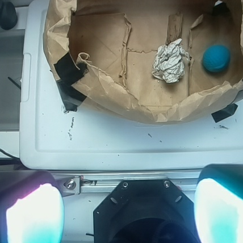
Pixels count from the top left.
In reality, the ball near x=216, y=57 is 0.040 m wide.
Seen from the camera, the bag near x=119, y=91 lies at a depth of 0.179 m.
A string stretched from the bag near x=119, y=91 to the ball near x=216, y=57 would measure 0.178 m.
